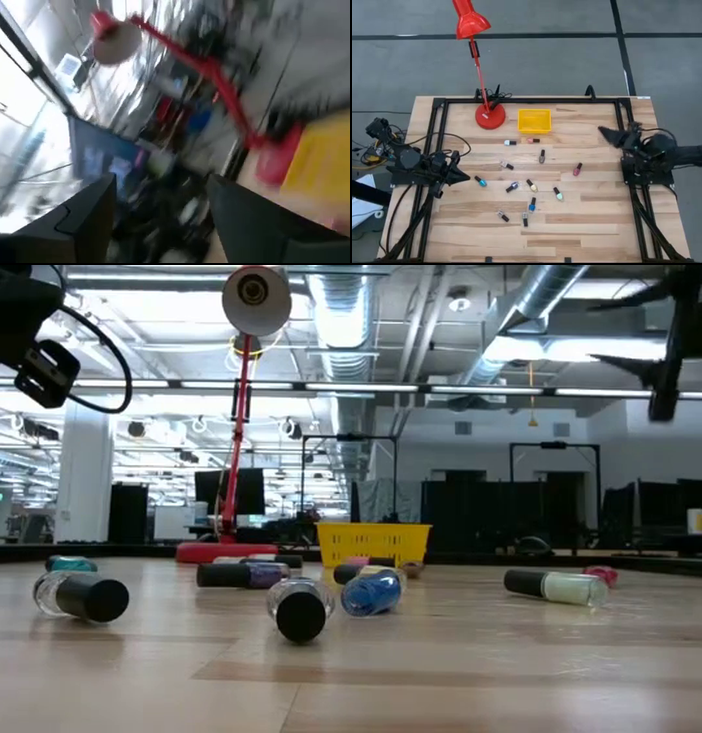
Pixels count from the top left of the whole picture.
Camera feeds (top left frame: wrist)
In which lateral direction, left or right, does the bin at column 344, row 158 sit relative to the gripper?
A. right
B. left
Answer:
A
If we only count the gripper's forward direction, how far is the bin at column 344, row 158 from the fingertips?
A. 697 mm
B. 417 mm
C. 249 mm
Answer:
C
